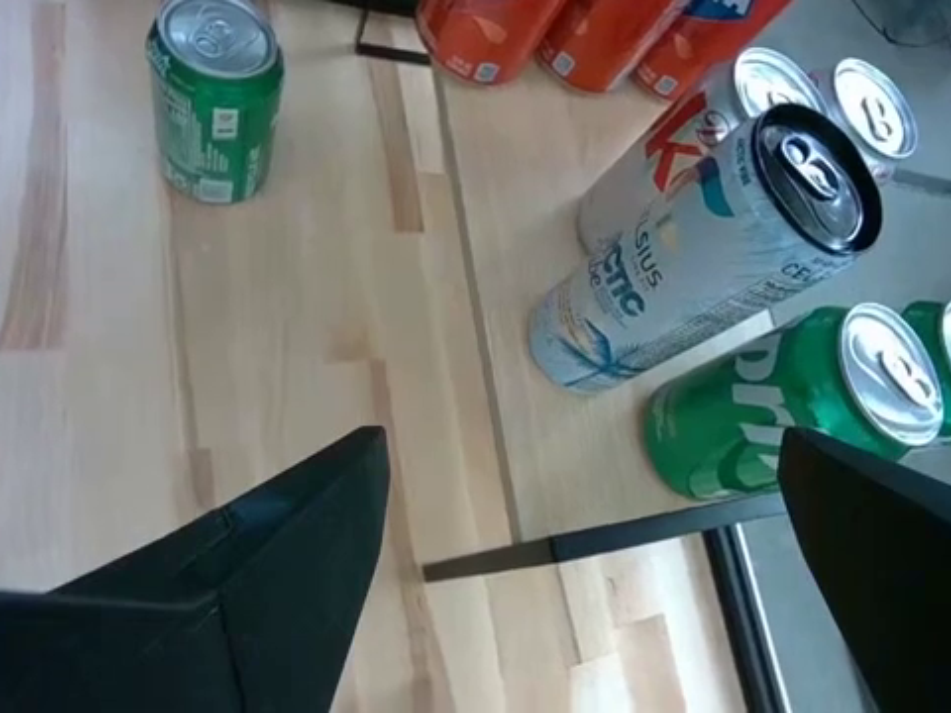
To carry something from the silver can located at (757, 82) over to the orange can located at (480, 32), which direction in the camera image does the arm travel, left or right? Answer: Left.
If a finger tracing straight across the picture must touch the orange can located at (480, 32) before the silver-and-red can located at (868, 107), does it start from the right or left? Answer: Left.
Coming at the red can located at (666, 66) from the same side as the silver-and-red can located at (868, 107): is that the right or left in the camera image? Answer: Right.
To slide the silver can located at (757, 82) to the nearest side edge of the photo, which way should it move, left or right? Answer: Right.
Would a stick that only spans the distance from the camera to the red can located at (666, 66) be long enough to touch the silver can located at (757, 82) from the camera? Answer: Yes.
